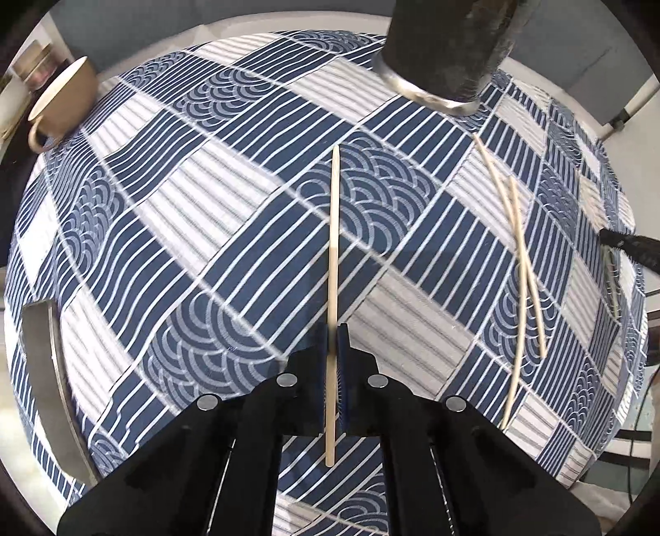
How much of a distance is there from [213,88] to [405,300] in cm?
22.7

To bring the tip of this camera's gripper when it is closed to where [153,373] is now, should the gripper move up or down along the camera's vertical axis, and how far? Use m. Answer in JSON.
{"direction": "down", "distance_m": 0.025}

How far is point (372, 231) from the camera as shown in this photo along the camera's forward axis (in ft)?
0.47

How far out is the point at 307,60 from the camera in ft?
0.59

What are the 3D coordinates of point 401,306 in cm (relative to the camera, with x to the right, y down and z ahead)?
(3.9, 2.1, 13.3)

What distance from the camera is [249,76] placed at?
16.9cm

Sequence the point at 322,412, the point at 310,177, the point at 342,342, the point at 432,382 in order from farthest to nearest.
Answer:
1. the point at 310,177
2. the point at 432,382
3. the point at 342,342
4. the point at 322,412

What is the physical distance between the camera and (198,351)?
0.12m

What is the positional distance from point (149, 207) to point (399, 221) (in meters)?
0.16

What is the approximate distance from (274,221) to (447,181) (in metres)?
0.12

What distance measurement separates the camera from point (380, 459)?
0.11 m

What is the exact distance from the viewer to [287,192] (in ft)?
0.47

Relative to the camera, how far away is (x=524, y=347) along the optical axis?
13.4 cm

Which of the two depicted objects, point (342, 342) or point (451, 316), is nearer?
point (342, 342)

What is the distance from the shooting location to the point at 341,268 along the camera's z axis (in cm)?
13.5

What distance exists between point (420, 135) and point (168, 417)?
254mm

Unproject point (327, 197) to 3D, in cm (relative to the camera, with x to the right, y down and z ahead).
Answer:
(-0.1, -4.2, 14.4)

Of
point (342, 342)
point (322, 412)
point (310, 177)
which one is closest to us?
point (322, 412)

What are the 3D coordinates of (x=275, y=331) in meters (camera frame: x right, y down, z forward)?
(-0.027, 0.032, 0.124)

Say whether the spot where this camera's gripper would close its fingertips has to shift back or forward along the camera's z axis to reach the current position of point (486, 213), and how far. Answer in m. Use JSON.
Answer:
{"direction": "forward", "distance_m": 0.023}

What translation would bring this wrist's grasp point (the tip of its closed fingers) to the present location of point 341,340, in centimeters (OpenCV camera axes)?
(0.5, -0.5, -2.8)

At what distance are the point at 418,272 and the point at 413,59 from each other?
0.17 meters

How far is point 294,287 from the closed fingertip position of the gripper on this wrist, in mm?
30

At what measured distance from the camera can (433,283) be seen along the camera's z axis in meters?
0.14

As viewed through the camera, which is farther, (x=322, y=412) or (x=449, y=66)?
(x=449, y=66)

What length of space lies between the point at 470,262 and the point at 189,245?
6.72 inches
